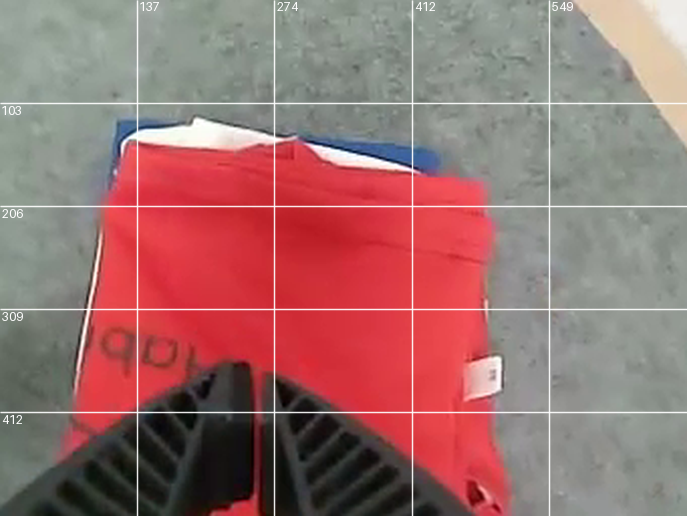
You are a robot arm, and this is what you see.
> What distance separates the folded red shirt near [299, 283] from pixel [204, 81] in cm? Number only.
13.5
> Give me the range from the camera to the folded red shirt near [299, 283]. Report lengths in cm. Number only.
34.7
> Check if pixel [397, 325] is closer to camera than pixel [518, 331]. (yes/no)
Yes.
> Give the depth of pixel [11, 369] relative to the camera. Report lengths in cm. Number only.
35.4
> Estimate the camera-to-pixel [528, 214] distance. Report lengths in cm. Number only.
44.4
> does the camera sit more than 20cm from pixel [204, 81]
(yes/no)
Yes.
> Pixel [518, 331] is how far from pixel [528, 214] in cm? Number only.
6.2
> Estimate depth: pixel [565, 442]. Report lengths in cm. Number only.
40.1
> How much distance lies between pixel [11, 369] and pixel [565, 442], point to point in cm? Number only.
23.4
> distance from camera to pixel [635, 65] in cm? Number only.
50.3
